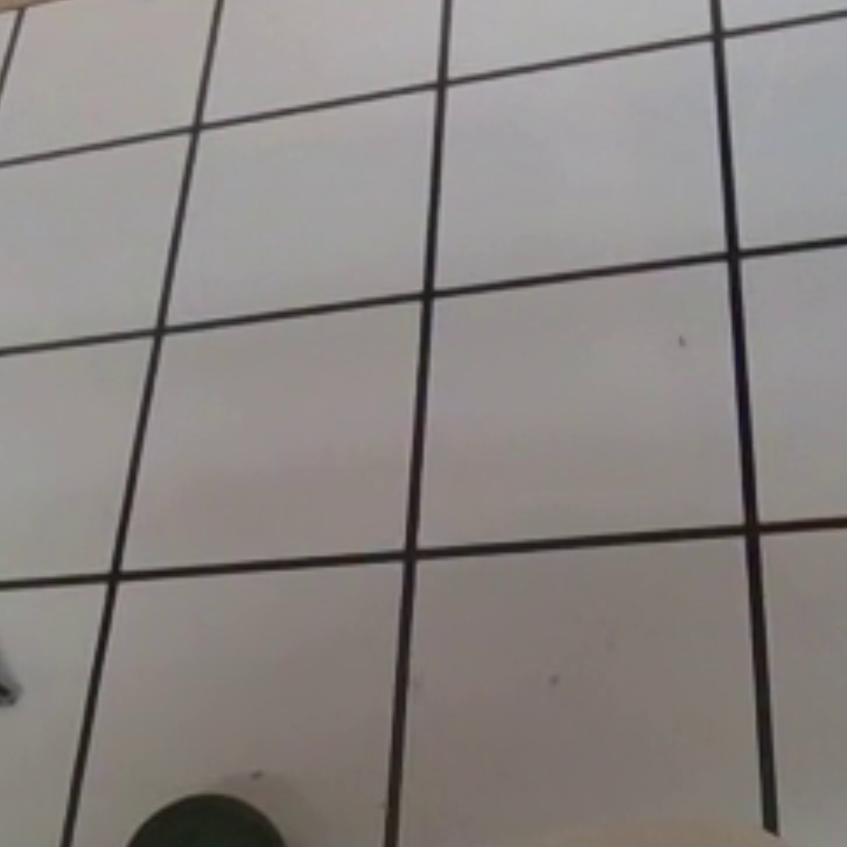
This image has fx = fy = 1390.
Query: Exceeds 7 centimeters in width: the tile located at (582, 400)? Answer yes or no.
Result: yes
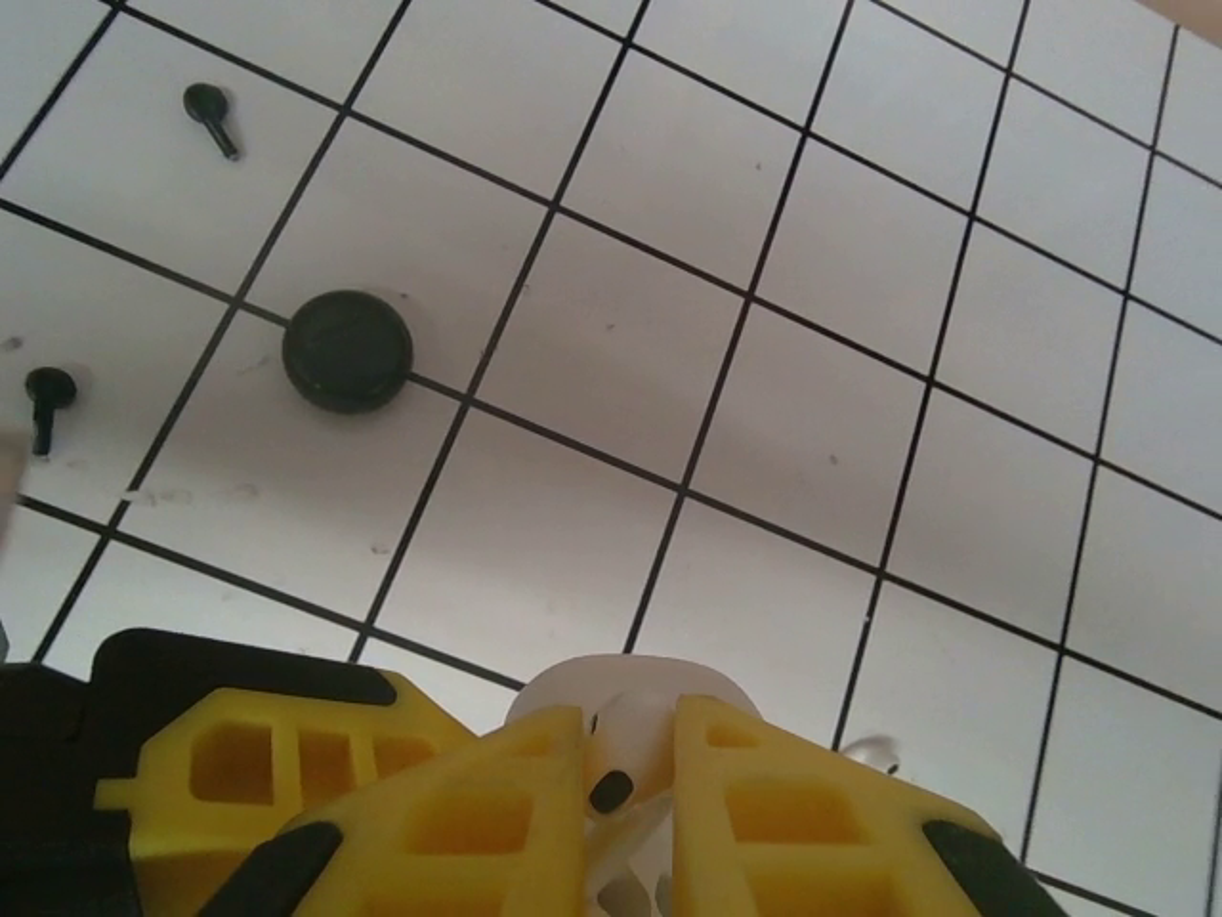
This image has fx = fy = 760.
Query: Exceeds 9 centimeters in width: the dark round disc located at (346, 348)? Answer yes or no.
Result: no
